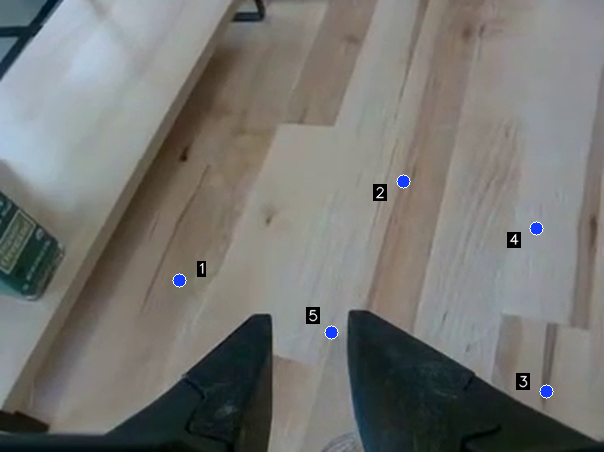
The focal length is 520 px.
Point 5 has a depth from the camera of 31.1 cm.
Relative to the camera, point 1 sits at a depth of 35.4 cm.
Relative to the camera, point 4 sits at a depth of 32.1 cm.
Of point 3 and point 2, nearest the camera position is point 3.
